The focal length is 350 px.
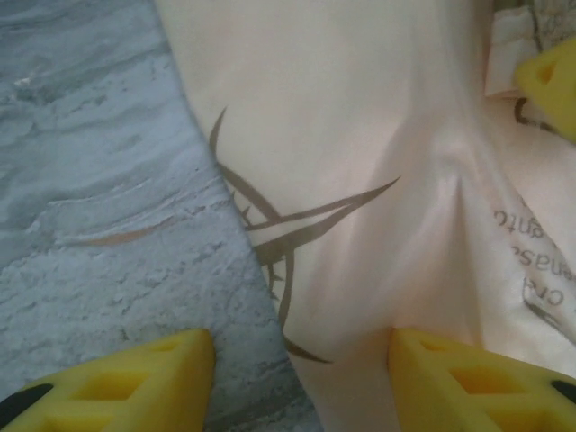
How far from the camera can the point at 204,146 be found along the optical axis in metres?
0.090

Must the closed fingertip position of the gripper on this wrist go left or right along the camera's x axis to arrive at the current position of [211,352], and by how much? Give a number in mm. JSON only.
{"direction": "left", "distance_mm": 23}

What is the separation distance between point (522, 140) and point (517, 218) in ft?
0.100

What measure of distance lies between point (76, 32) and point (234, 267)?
69 mm

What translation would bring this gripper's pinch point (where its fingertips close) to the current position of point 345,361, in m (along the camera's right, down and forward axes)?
(0.013, 0.004, 0.003)

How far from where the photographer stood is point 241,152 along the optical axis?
0.301 feet

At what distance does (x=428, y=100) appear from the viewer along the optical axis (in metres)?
0.097

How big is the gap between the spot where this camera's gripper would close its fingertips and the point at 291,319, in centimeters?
0.8

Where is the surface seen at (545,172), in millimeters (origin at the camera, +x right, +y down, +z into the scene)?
(78, -14, 107)

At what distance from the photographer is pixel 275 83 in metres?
0.094

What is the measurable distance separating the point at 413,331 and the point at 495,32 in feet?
0.273

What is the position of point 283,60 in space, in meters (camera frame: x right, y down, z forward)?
(-0.003, -0.042, 0.094)

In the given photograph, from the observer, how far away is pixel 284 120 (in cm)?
9.4

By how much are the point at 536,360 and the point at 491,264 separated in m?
0.027

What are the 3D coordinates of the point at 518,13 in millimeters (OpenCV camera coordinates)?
(60, -54, 92)

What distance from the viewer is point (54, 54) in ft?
0.272

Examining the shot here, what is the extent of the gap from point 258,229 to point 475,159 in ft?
0.198

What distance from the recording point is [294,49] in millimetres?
95

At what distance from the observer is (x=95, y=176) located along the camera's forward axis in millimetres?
85

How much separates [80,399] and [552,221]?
130 mm

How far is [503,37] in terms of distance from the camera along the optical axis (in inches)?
3.71
